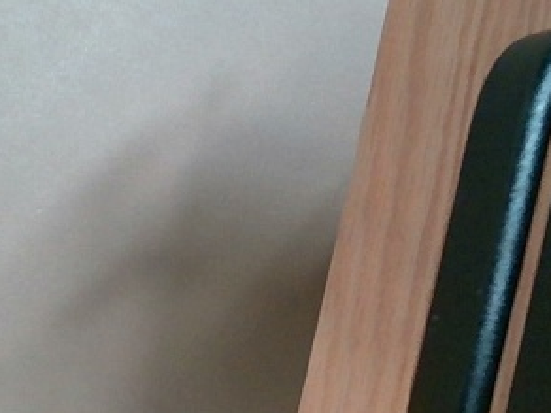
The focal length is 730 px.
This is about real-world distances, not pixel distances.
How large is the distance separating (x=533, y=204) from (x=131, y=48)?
0.888 ft

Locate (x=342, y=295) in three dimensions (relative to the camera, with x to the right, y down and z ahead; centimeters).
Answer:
(1.8, 2.5, 20.3)

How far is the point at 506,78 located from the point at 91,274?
0.838 feet

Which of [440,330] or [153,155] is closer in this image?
[440,330]

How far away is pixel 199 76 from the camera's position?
1.205 ft

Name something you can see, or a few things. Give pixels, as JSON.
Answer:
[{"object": "thin black wire handle", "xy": [476, 393]}]

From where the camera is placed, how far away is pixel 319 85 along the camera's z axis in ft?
1.30

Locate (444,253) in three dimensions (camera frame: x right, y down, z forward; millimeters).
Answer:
(28, 8, 124)

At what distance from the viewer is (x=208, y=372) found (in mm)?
364

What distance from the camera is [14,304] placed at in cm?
32.5

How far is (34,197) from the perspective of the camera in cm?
33.2

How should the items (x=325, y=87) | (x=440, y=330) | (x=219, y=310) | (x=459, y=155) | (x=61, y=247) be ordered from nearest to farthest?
1. (x=440, y=330)
2. (x=459, y=155)
3. (x=61, y=247)
4. (x=219, y=310)
5. (x=325, y=87)

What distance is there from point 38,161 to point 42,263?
0.152ft

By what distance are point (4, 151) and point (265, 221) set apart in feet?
0.43

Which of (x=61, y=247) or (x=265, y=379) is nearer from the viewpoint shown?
(x=61, y=247)

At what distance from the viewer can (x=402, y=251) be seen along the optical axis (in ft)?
0.61

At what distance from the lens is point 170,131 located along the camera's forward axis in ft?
1.18

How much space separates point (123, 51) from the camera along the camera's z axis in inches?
13.84
